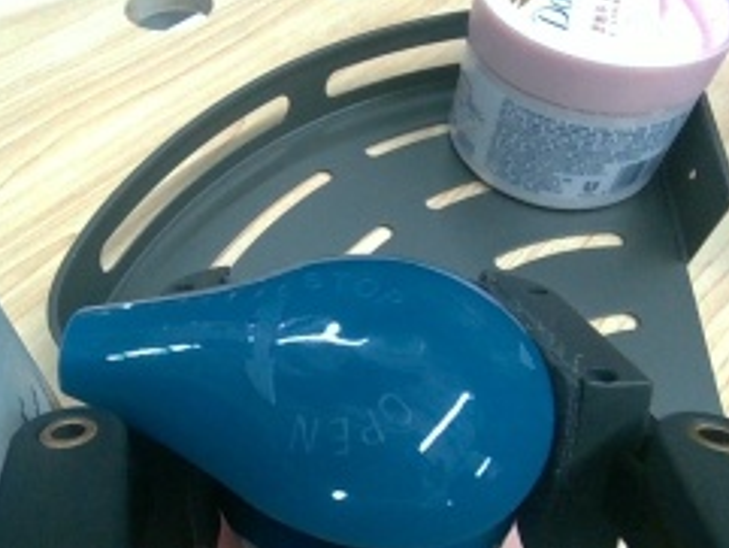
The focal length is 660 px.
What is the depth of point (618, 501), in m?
0.076
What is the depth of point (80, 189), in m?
0.286
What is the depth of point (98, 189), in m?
0.286
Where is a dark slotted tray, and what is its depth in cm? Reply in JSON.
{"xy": [273, 161], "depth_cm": 29.1}
